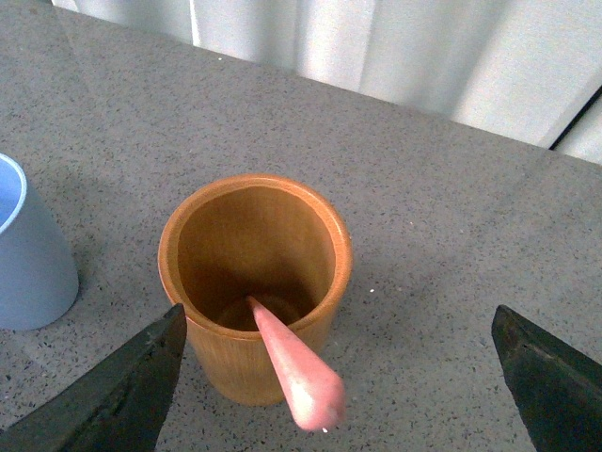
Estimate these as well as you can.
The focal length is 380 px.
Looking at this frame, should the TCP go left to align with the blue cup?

yes

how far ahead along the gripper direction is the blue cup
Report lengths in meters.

Something like 0.090 meters.

